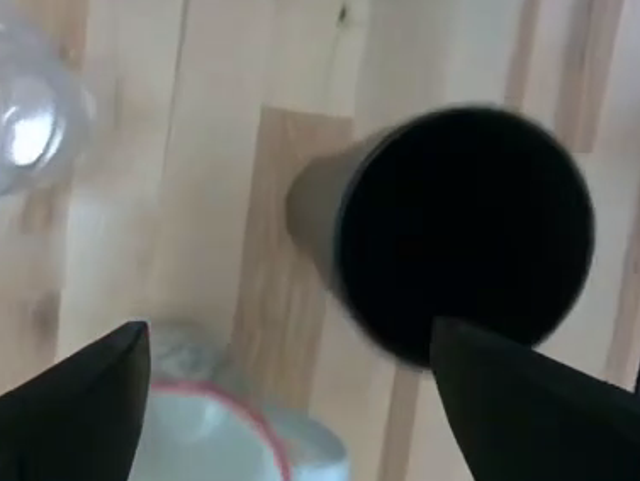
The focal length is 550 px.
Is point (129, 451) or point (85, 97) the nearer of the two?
point (129, 451)

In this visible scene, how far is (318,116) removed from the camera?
0.277 metres

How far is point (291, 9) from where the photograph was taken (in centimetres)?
26.8

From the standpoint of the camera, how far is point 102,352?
0.084 meters

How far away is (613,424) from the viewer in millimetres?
68

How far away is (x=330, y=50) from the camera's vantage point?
0.900 ft

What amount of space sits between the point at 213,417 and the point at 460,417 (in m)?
0.100

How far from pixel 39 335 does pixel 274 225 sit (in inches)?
5.16

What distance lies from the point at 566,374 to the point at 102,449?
0.221 feet

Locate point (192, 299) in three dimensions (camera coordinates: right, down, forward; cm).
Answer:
(-6.5, 3.0, 27.5)

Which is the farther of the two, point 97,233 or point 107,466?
point 97,233

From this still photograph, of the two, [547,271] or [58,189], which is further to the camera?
[58,189]

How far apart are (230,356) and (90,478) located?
0.702ft

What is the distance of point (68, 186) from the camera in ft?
0.829

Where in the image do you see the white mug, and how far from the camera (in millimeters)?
[197, 471], 177 millimeters

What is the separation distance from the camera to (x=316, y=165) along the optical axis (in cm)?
27.6

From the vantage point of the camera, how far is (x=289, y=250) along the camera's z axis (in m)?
0.283

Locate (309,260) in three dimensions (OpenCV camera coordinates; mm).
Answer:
(-6, 11, 286)
